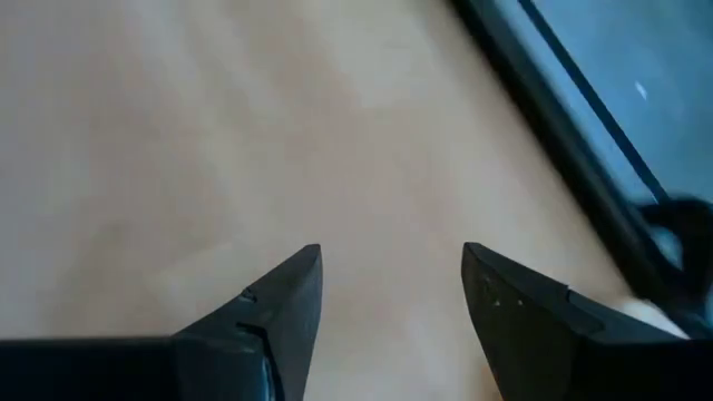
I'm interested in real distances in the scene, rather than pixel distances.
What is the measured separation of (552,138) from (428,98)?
3.47 inches

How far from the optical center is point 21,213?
0.161 meters

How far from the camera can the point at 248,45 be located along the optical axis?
0.686 ft

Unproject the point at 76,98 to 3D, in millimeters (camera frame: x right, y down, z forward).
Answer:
(-139, -50, 178)

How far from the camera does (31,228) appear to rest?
0.526 ft

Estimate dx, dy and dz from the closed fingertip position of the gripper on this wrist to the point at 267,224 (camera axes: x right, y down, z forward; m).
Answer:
(-0.056, -0.006, 0.078)

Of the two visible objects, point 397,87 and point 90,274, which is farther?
point 397,87

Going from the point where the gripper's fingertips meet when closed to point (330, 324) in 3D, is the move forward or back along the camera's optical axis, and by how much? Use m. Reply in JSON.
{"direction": "forward", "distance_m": 0.074}

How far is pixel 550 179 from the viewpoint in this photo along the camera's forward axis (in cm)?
24.0

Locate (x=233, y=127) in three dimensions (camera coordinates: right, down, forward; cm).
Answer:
(-6.6, -3.9, 19.5)

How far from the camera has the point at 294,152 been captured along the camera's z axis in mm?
200

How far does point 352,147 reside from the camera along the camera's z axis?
210 millimetres

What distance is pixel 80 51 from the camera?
18.4 cm

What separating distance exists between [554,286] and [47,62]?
23.6 cm

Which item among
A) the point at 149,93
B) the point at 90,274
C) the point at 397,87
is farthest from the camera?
the point at 397,87

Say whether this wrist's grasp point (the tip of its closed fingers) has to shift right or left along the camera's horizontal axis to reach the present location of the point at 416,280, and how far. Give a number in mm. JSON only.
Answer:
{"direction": "right", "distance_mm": 22}

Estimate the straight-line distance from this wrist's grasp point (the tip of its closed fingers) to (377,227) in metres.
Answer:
0.093

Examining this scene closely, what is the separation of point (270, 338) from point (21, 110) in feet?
0.627

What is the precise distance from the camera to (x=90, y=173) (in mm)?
172

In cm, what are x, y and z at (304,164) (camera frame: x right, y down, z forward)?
(-2.9, -2.0, 20.0)

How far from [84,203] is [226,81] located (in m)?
0.092

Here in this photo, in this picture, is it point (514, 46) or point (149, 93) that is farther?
point (514, 46)

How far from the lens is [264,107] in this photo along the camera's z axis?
202 millimetres

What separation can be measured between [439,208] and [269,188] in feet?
0.321

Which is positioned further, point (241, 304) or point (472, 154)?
point (472, 154)

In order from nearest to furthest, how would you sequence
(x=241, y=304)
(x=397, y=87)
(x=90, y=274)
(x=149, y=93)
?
(x=241, y=304) < (x=90, y=274) < (x=149, y=93) < (x=397, y=87)
